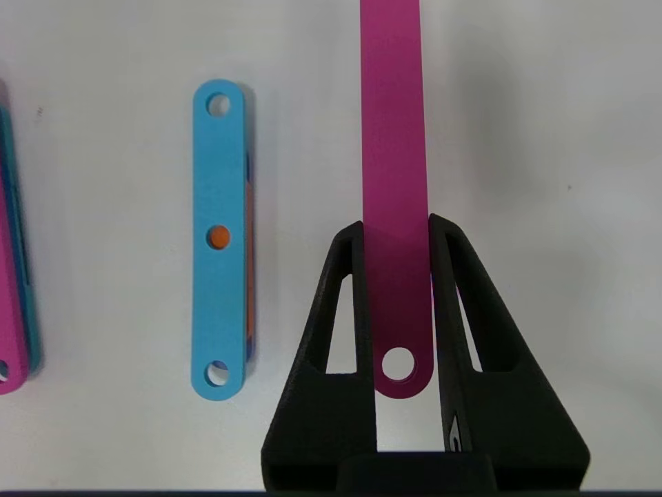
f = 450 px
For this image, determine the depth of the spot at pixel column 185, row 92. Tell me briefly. Estimated at 7.4 inches.
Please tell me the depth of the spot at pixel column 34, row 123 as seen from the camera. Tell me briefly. Estimated at 7.8 inches.
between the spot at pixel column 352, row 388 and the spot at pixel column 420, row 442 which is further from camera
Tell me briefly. The spot at pixel column 420, row 442.
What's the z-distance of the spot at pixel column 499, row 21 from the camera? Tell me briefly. Close to 6.7 inches.
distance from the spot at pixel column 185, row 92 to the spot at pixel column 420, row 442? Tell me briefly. Best guess: 6.6 inches.
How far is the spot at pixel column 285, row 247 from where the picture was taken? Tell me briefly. I'd estimate 7.0 inches.
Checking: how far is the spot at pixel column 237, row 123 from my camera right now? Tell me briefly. Somewhere near 6.8 inches.
